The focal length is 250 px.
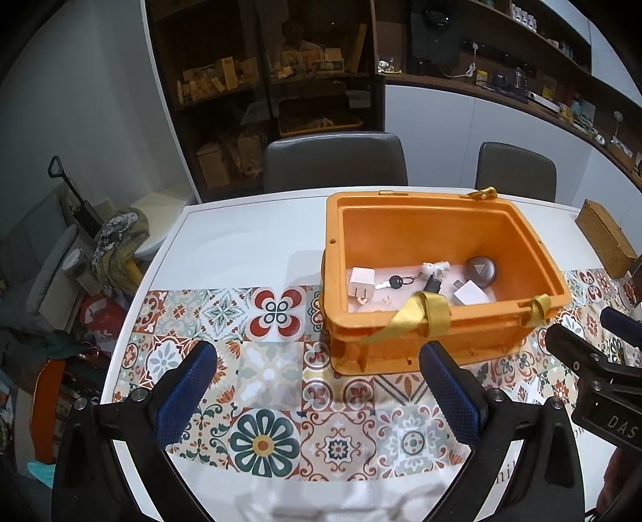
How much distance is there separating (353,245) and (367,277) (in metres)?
0.053

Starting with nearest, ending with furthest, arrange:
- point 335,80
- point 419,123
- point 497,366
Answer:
point 497,366, point 419,123, point 335,80

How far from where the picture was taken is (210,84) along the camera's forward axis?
730 mm

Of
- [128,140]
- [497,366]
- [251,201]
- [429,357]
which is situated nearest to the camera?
[429,357]

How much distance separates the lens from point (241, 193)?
112.7cm

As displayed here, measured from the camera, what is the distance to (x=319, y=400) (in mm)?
285

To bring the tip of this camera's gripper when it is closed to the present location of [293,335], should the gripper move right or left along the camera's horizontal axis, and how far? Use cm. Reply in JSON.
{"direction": "left", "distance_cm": 3.6}

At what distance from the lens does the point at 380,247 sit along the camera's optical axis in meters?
0.366

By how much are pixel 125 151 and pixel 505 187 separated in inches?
75.77

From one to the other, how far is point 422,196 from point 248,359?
33.3 centimetres

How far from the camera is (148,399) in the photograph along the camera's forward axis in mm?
62

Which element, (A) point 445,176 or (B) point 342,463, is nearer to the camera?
(B) point 342,463

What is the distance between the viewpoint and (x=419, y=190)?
1.871 ft

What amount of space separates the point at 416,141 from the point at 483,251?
69.0cm

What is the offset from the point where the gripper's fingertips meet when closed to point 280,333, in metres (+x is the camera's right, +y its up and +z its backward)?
(-0.055, -0.054, -0.224)

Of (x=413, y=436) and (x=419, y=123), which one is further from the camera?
(x=419, y=123)

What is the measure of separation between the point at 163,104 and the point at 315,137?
2.380ft

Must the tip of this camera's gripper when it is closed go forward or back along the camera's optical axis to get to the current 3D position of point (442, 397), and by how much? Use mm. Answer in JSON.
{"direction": "back", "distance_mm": 48}

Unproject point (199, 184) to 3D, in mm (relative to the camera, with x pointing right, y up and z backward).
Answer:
(-576, 432, -1047)

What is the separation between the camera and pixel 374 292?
372mm

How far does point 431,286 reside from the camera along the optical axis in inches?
13.03

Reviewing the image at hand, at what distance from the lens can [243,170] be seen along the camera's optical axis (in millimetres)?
1100

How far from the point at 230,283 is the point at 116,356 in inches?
10.93

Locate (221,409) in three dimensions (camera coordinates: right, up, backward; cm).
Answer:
(-13.2, -18.6, -28.2)

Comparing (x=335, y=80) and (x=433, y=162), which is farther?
(x=335, y=80)

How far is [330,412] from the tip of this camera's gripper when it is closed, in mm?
200

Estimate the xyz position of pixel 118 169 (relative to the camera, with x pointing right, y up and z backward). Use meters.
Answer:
(-1.337, 0.693, -1.138)
